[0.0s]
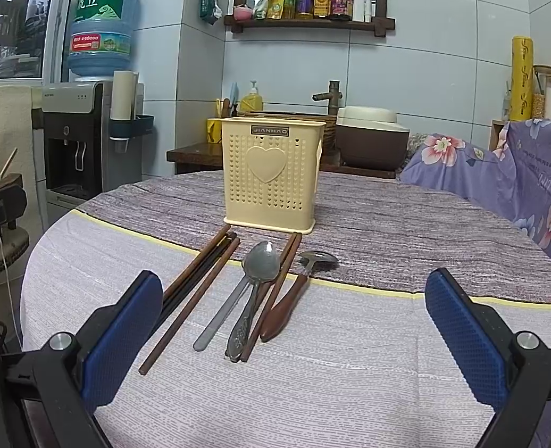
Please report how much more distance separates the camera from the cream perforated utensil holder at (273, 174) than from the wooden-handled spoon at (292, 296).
14.4 centimeters
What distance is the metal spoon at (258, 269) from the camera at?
32.9 centimeters
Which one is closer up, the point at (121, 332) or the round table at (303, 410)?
The point at (121, 332)
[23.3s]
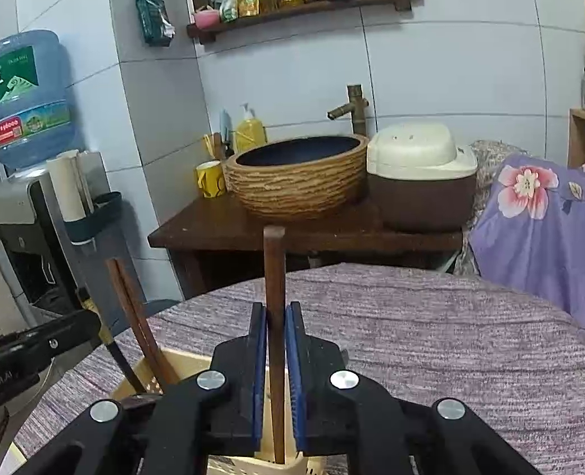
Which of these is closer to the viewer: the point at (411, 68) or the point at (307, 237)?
The point at (307, 237)
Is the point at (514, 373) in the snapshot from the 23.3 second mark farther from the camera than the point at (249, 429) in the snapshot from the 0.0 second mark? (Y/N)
Y
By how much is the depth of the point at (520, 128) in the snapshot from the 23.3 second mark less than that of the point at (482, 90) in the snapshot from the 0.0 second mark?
24.5 centimeters
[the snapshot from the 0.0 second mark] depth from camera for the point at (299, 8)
115.4 centimeters
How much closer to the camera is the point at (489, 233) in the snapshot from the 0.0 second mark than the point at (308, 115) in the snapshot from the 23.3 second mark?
63.0 centimeters
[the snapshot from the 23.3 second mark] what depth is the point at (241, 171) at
77.8 centimeters
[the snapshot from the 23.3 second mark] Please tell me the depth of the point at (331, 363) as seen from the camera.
9.2 centimeters
